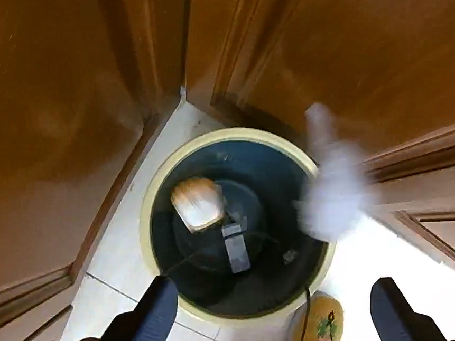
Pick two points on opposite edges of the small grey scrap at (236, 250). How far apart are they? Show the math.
Physical size ≈ 8.0 cm
Endpoints: (230, 226), (242, 271)
Size in pixels = √((242 − 230)² + (271 − 226)²) = 47 px
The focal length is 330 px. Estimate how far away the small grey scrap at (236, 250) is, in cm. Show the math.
Depth = focal length × physical size ÷ size in pixels = 330 × 8.0 ÷ 47 = 56.2 cm
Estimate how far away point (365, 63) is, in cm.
25.7
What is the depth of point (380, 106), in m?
0.300
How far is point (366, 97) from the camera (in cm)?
30.0
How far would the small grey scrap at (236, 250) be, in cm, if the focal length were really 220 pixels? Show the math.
Depth = focal length × physical size ÷ size in pixels = 220 × 8.0 ÷ 47 = 37.4 cm
